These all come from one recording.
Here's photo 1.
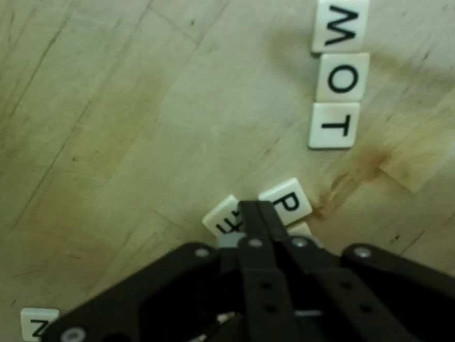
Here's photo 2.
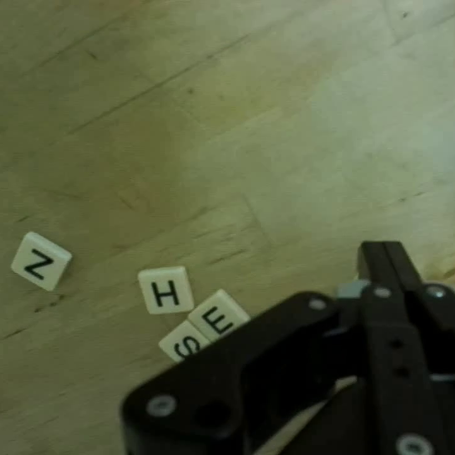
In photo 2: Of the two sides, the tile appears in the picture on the left.
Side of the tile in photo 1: right.
